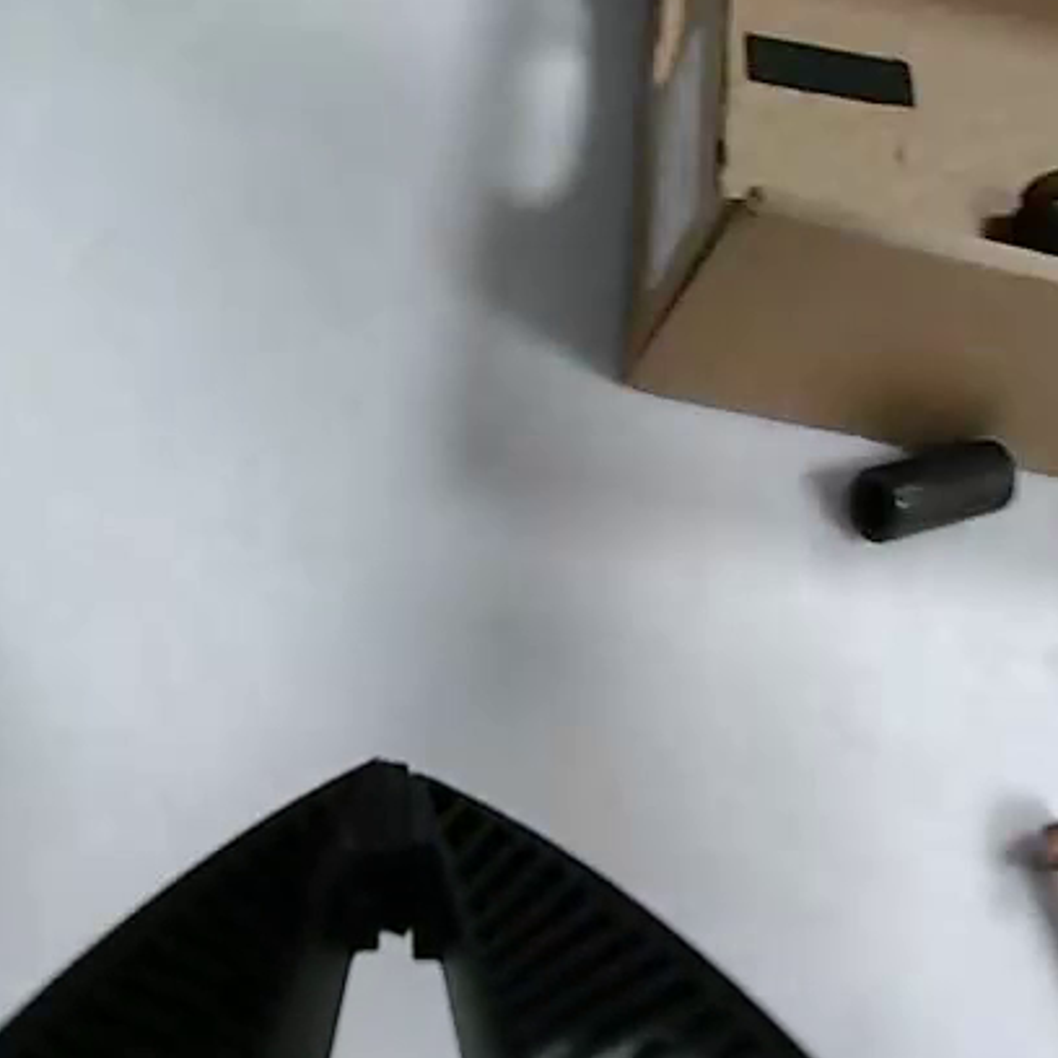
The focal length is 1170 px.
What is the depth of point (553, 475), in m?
0.255
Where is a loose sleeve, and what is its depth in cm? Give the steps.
Pixel: (934, 486)
Edges: (846, 510), (1016, 464)
Apparent span = √((1016 − 846)² + (510 − 464)²) = 176 px
Physical span ≈ 3.9 cm
Distance = focal length × physical span ÷ apparent span = 1170 × 3.9 ÷ 176 = 25.9 cm
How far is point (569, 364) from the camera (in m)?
0.266
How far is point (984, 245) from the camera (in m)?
0.228
